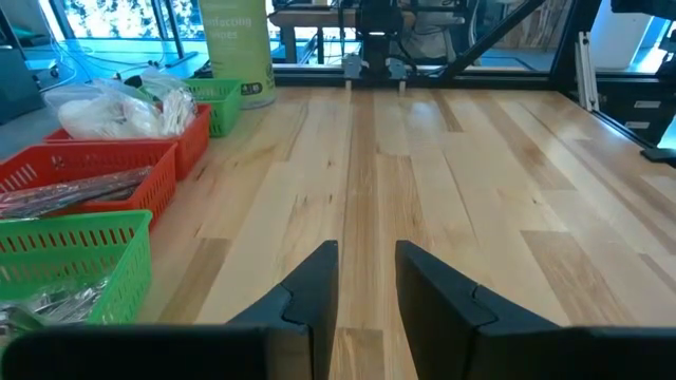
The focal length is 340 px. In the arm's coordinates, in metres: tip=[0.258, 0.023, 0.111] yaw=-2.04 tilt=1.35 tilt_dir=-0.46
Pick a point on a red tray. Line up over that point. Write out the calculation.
Red tray: at (53, 164)
Spot straight below the gripper: below the picture
Gap right in the picture: about -0.313 m
Gap up in the picture: about 0.231 m
Picture right, in the arm's axes = (cos(yaw), sin(yaw)) = (cos(-2.04), sin(-2.04)) = (-0.452, -0.892)
Picture up, in the arm's axes = (-sin(yaw), cos(yaw)) = (0.892, -0.452)
Move = gap right * picture right + gap up * picture up = -0.313 * (-0.452, -0.892) + 0.231 * (0.892, -0.452) = (0.348, 0.175) m
Target = tip + move = (0.258, 0.023) + (0.348, 0.175) = (0.606, 0.198) m
Distance to move = sqrt(0.348^2 + 0.175^2) = 0.390 m
Lined up already (within 0.02 m)? 0.390 >= 0.02, so no
